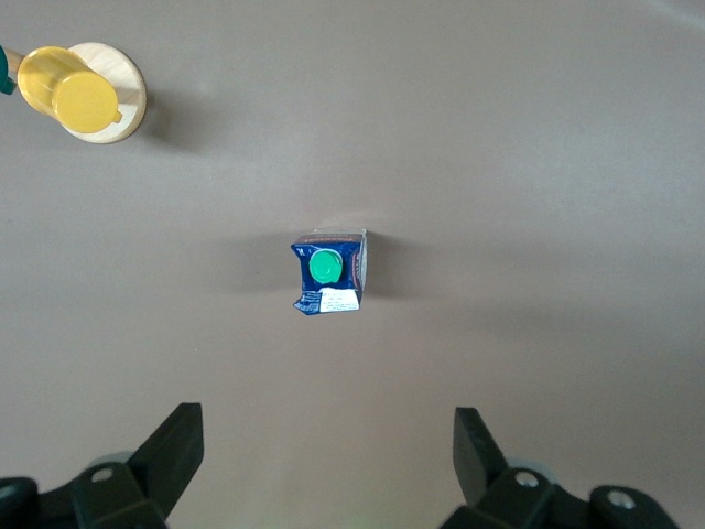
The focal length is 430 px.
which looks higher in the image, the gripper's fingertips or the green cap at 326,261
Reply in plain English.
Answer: In the image, the green cap at 326,261 appears higher than the gripper's fingertips.
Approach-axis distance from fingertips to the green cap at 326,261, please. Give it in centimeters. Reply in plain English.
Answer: To be level with the green cap at 326,261, the gripper must still advance 25.9 centimeters.
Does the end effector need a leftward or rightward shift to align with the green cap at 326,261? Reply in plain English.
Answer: Relative to my fingers, the green cap at 326,261 is on my left.
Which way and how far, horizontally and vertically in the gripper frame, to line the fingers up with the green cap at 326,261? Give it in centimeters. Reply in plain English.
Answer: The in-plane displacement from the gripper axis to the green cap at 326,261 amounts to 1.9 centimeters left and 4.7 centimeters up.
